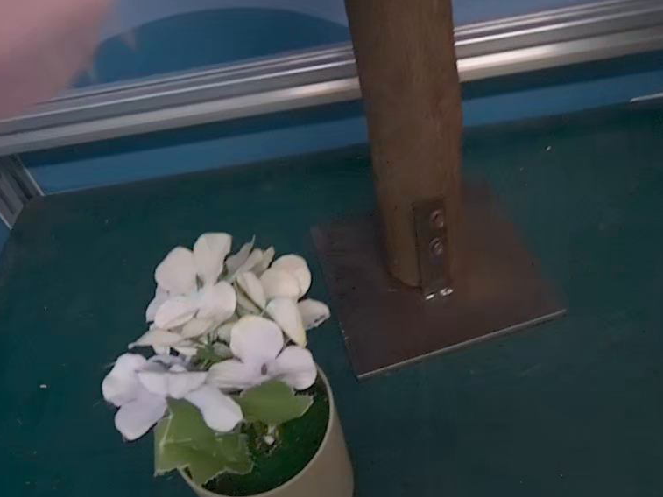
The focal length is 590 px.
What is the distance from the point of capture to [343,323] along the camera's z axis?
39.3cm

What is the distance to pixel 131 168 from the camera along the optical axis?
0.560 metres

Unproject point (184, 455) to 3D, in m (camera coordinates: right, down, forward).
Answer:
(-0.056, 0.075, 0.221)

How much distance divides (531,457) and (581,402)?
0.044m

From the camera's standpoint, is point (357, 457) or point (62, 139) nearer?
point (357, 457)

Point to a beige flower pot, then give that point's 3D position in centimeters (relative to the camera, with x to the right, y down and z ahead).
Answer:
(279, 493), at (-2.3, 10.3, 25.4)

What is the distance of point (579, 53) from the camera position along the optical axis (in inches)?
17.65

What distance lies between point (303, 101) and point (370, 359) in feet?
0.666

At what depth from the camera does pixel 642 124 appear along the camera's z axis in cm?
47.6

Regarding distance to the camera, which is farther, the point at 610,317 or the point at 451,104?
the point at 610,317

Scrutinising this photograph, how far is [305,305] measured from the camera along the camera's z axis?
0.237 metres

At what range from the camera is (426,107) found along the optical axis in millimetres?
307

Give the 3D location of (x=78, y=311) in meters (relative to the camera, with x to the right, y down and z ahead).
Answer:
(-0.198, 0.048, 0.461)

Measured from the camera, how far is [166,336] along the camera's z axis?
219mm

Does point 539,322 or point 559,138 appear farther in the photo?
point 559,138

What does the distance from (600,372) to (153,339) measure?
0.260 meters

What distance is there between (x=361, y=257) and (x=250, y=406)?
0.699 ft

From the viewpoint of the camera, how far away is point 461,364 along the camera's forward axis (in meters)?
0.362
